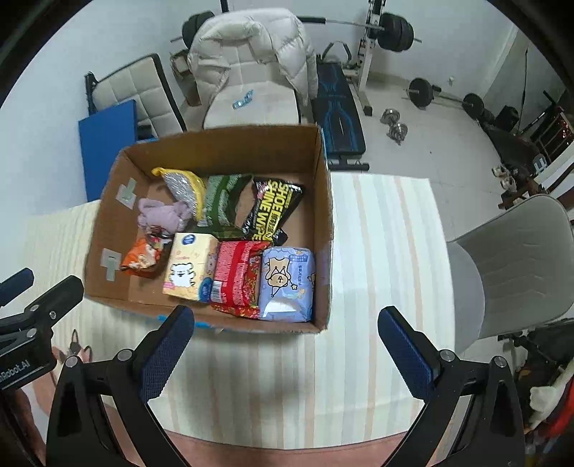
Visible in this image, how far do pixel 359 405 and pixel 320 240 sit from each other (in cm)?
25.5

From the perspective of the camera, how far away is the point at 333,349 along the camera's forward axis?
285 mm

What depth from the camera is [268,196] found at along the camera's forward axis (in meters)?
0.318

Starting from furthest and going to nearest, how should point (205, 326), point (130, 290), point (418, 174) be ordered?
point (418, 174) → point (130, 290) → point (205, 326)

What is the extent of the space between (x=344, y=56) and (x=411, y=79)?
73.1cm

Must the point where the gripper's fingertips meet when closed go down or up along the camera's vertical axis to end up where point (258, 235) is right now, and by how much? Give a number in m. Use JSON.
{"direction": "up", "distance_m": 0.047}

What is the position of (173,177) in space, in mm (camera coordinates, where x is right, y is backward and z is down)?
(-184, -318, -108)

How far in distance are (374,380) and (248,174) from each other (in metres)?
0.378

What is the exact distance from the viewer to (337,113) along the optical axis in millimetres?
1155

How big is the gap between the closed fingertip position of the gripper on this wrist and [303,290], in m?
0.139

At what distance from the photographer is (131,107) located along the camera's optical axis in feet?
1.929

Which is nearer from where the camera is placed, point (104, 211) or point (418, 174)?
point (104, 211)

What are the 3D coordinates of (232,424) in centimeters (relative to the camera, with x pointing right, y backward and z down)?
(-8.3, -24.9, 27.8)

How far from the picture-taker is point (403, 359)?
0.079 meters

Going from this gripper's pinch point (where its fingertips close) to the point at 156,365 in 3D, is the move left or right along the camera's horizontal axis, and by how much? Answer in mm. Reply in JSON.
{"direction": "left", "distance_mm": 53}

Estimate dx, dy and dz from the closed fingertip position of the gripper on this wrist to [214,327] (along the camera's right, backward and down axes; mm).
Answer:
(-69, -61, 42)

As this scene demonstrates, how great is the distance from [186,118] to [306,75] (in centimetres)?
109.8

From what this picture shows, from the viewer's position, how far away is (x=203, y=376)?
27.5 cm

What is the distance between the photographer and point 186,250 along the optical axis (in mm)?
280

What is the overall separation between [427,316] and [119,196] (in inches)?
21.45

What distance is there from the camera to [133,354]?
0.209 ft

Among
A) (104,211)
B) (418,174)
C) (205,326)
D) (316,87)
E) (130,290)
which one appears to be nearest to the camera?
(205,326)

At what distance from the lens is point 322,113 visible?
3.802 ft

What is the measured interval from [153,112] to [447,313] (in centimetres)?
114.6

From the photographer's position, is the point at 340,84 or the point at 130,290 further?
the point at 340,84

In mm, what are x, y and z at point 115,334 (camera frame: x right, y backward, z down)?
(-317, -292, 169)

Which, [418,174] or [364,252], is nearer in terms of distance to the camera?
[364,252]
